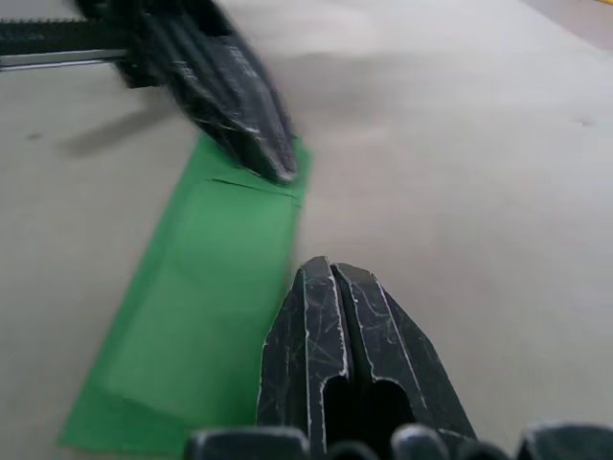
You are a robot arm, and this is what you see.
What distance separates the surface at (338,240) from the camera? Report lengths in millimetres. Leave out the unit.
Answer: 115
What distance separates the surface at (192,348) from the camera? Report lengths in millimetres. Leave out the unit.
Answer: 86
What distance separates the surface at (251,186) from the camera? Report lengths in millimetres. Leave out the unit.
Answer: 128
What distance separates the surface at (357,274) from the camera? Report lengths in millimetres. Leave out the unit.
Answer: 87
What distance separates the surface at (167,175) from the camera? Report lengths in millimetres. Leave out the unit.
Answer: 130
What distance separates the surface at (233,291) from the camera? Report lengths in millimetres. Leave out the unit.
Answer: 97
